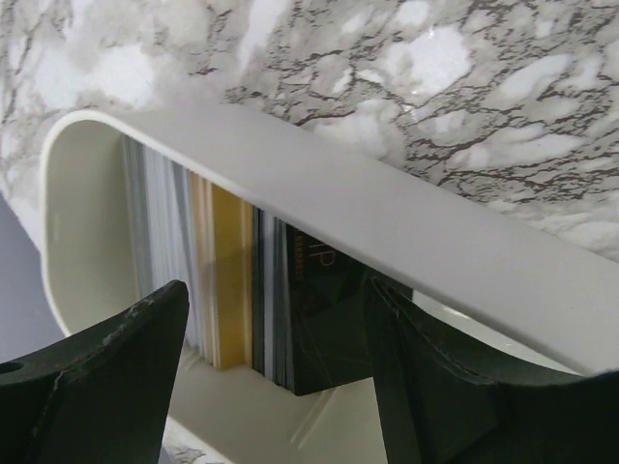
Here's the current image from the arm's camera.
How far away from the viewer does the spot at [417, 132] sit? 16.0 cm.
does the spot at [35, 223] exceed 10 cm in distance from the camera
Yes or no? Yes.
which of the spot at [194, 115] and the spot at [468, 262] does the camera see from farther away The spot at [194, 115].
